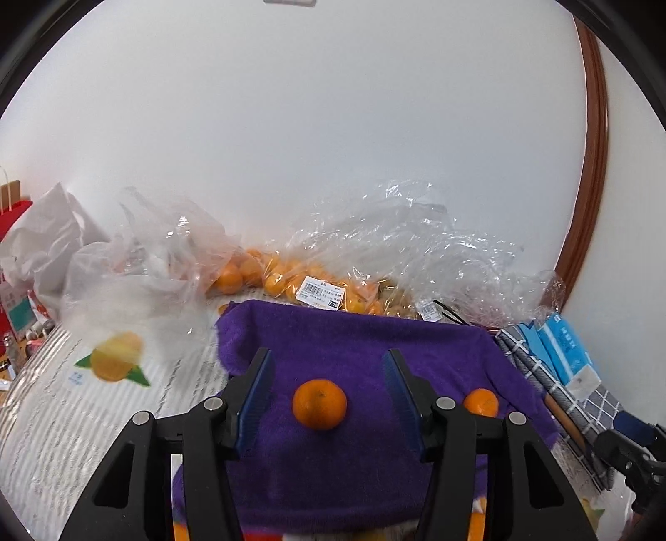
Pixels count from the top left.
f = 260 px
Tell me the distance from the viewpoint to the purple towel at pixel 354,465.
15.9 cm

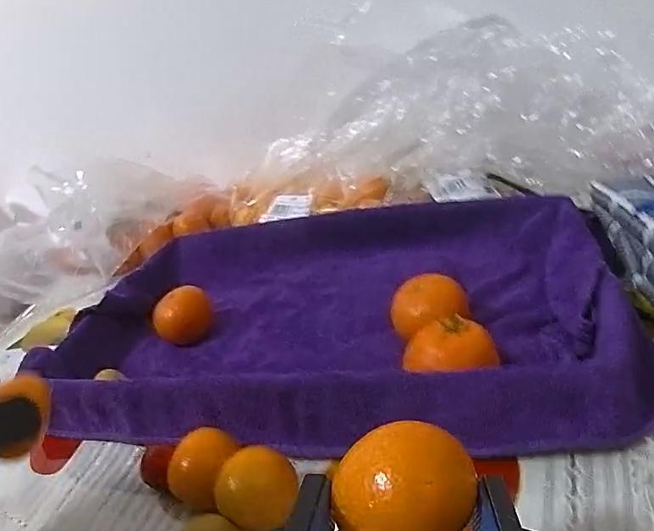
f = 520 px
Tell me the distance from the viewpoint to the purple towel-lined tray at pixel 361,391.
20.5 cm

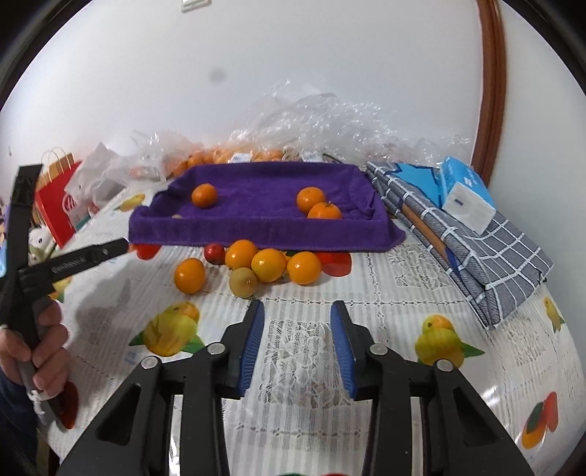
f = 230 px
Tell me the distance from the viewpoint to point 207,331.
17.7 cm

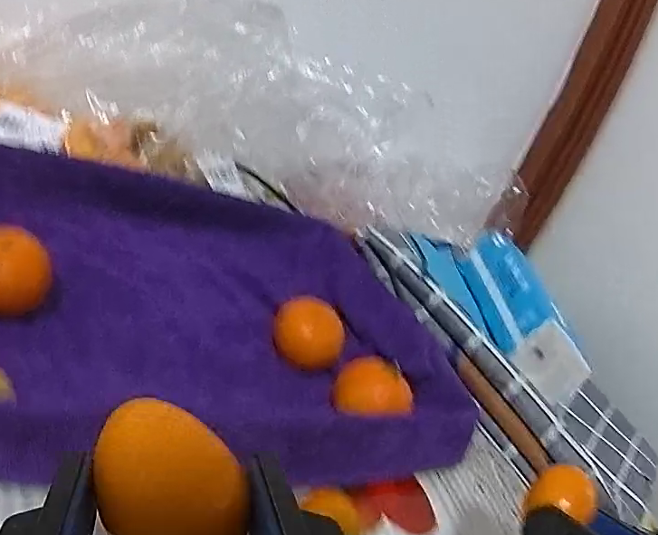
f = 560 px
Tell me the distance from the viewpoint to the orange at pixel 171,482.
9.3 cm

